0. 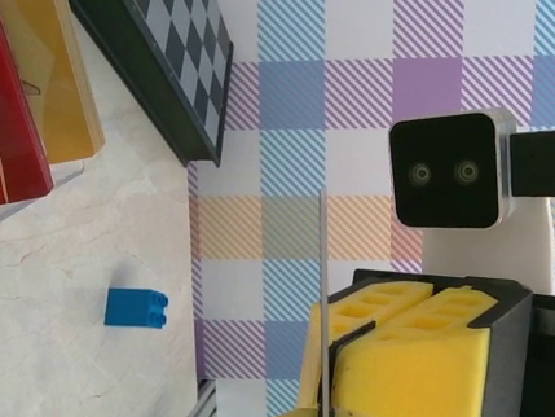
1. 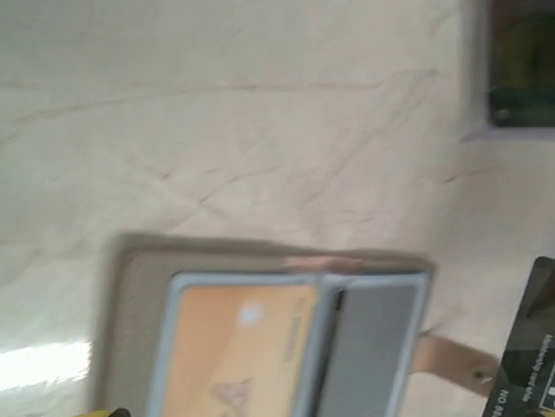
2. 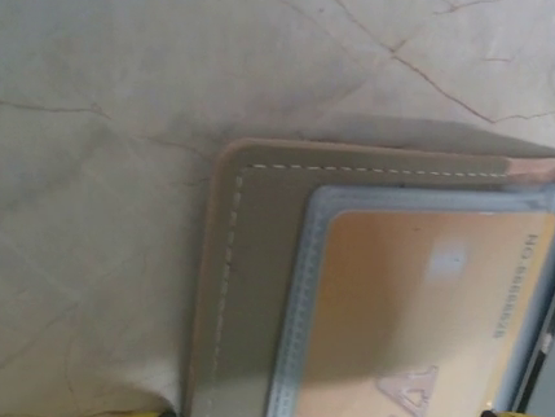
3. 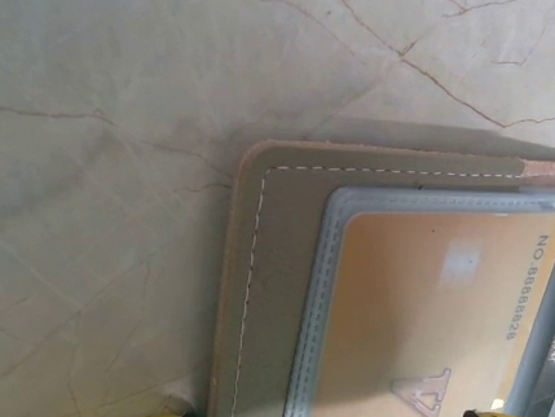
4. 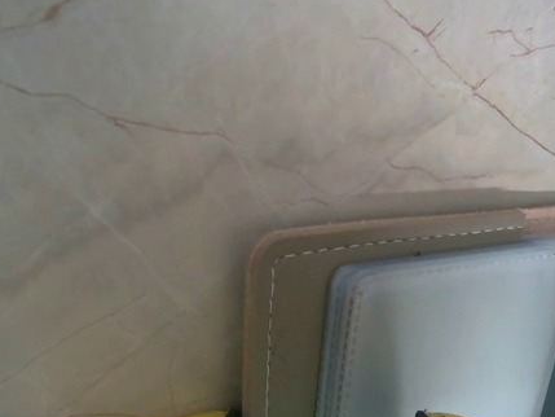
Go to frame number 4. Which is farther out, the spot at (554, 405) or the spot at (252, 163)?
the spot at (554, 405)
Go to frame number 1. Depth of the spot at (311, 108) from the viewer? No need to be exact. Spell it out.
one hundred eighty-three millimetres
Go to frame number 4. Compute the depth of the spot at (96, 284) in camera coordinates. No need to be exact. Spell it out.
seventy-five millimetres
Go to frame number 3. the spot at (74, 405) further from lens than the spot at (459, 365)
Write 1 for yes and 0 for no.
0
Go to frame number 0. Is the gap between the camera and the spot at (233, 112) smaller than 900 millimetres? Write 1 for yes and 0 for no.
1
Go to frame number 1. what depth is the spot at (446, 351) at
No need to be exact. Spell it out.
two hundred fifty-six millimetres
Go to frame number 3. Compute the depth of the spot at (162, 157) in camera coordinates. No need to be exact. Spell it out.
seventy-four millimetres
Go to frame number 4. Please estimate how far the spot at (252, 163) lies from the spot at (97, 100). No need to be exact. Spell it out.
twenty-three millimetres
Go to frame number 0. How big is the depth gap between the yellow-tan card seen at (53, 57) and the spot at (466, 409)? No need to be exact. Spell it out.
one hundred forty-one millimetres
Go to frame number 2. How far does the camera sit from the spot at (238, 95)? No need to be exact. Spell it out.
seventy-seven millimetres
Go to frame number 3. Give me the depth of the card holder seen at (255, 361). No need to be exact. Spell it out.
eighty-six millimetres
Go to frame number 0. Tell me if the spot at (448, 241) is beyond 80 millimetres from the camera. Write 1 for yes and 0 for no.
1
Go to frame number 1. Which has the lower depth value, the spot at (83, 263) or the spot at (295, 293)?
the spot at (83, 263)
